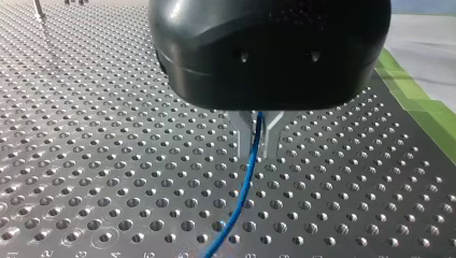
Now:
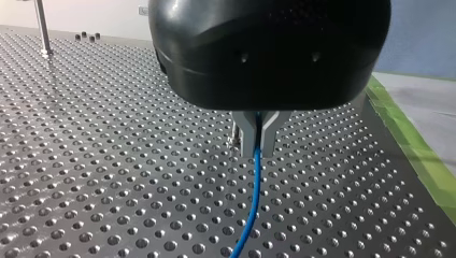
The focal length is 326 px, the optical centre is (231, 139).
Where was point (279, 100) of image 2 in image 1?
on the gripper
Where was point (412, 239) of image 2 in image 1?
[380, 137]
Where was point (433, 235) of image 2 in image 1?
[399, 133]
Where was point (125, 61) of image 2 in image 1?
[115, 19]
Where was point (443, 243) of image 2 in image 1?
[407, 138]
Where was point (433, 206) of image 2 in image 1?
[401, 114]
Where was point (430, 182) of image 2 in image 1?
[401, 96]
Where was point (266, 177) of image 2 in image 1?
hidden
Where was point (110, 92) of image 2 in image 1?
[105, 46]
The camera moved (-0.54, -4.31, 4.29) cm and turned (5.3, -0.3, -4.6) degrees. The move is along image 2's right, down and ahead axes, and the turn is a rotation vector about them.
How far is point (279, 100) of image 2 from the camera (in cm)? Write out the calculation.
In image 1: it moves with the camera, so can't triangulate
Estimated depth ≈ 8.9 cm
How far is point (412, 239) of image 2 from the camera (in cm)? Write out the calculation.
In image 1: (380, 137)
Lens distortion: small
Corrected for the turn = (380, 137) rotated by (-5.3, 0.3, 4.6) degrees = (381, 179)
Shift in y = 179 - 239 = -60 px
Pixels from centre = 179 - 139 = 40 px
Depth = (focal length × move down - pixels from centre × move ahead) / shift = (326 × (-4.31) - 40 × 4.29) / (-60) = (-1405.06 - 171.6) / (-60) = -1576.66 / (-60) = 26.3 cm
